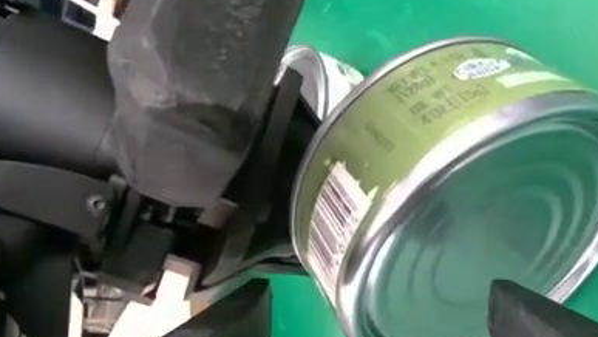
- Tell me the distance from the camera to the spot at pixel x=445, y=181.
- Approximately 88 millimetres.
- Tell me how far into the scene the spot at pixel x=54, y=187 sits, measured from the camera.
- Approximately 122 millimetres.
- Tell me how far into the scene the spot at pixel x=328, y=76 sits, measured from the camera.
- Approximately 233 millimetres.
